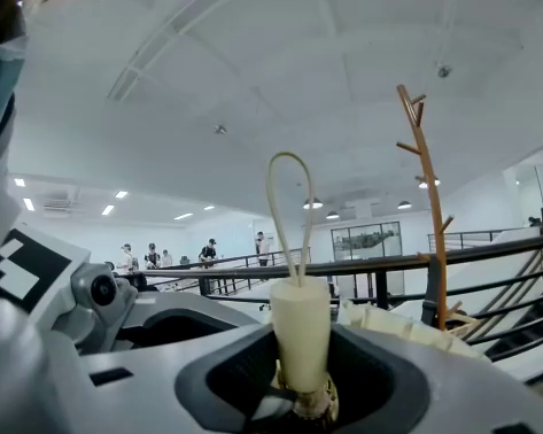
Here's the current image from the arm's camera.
Question: Depth of the spot at pixel (405, 155) from the viewer in feet?
Answer: 11.7 feet

Question: Depth of the spot at pixel (319, 243) from the viewer in feet?
Answer: 20.4 feet

Question: Depth of the spot at pixel (392, 118) from the viewer in feet?
Answer: 9.1 feet

Question: Depth of the spot at pixel (218, 100) from the viewer in feet?
Answer: 8.5 feet

Question: Depth of the spot at pixel (330, 162) from the viewer in feet?
Answer: 14.5 feet

